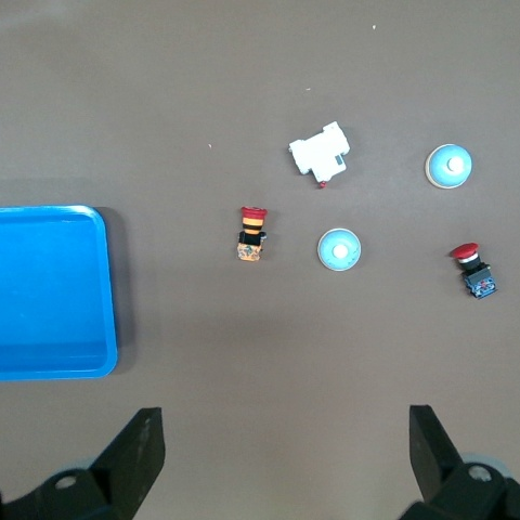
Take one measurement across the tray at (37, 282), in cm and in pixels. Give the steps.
True size ~ 25.8 cm
Edges: (35, 207), (41, 378)
Size in the image = sqrt((41 - 35)**2 + (378 - 207)**2) = 171 px
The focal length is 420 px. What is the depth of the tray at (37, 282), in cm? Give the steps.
Depth = focal length * true size / size in the image = 420 * 25.8 / 171 = 63.4 cm
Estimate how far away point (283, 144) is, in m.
0.621
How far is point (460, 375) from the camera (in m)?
0.659
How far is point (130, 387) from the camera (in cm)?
67.0
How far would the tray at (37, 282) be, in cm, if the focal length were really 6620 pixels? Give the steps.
Depth = focal length * true size / size in the image = 6620 * 25.8 / 171 = 998.8 cm
